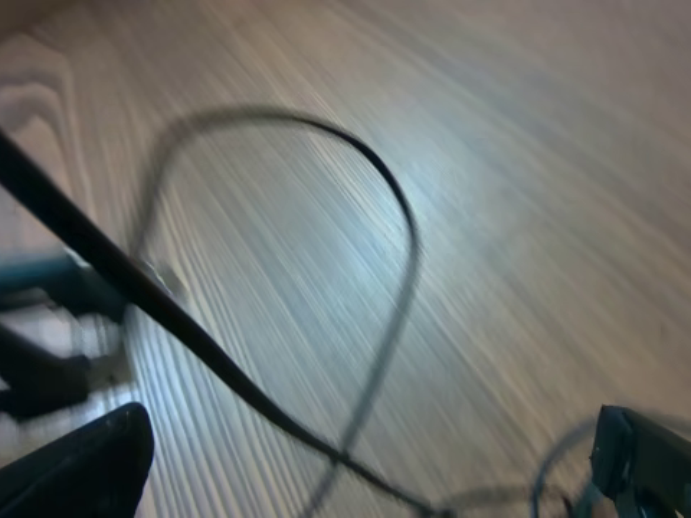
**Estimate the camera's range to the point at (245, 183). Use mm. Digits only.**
413

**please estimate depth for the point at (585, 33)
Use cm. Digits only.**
38.5

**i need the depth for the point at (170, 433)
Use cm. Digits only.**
32.4

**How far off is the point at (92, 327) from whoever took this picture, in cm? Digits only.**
38.8

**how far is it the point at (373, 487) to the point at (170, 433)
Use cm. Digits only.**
14.5

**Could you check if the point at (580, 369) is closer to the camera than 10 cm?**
no

